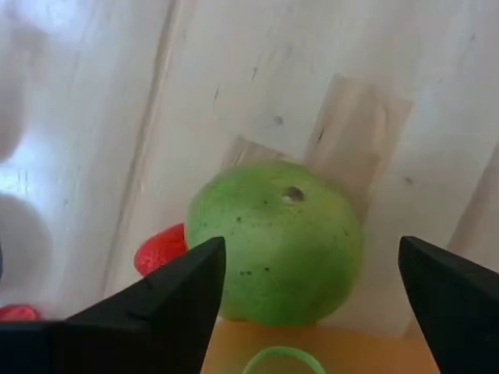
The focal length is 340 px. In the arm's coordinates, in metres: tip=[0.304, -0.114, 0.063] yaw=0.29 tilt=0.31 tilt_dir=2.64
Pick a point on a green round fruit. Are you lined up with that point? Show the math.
Green round fruit: at (276, 255)
Spot straight below the gripper: (320, 235)
Gap right in the image ~ -0.015 m
Gap up in the image ~ -0.006 m
Image right, in the arm's axes = (cos(yaw), sin(yaw)) = (cos(0.29), sin(0.29)) = (0.958, 0.286)
Image up, in the arm's axes = (-sin(yaw), cos(yaw)) = (-0.286, 0.958)
Move = gap right * image right + gap up * image up = -0.015 * (0.958, 0.286) + (-0.006) * (-0.286, 0.958) = (-0.013, -0.010) m
Goal = tip + move = (0.304, -0.114) + (-0.013, -0.010) = (0.291, -0.124) m
Distance to move = sqrt((-0.013)**2 + (-0.010)**2) = 0.016 m
Lined up (within 0.02 m)? 0.016 < 0.02, so yes
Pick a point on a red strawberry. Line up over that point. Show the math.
Red strawberry: at (161, 249)
Spot straight below the gripper: (320, 235)
Gap right in the image ~ -0.090 m
Gap up in the image ~ -0.023 m
Image right, in the arm's axes = (cos(yaw), sin(yaw)) = (cos(0.29), sin(0.29)) = (0.958, 0.286)
Image up, in the arm's axes = (-sin(yaw), cos(yaw)) = (-0.286, 0.958)
Move = gap right * image right + gap up * image up = -0.090 * (0.958, 0.286) + (-0.023) * (-0.286, 0.958) = (-0.080, -0.048) m
Goal = tip + move = (0.304, -0.114) + (-0.080, -0.048) = (0.224, -0.162) m
Distance to move = sqrt((-0.080)**2 + (-0.048)**2) = 0.093 m
Lined up already (within 0.02 m)? 0.093 >= 0.02, so no
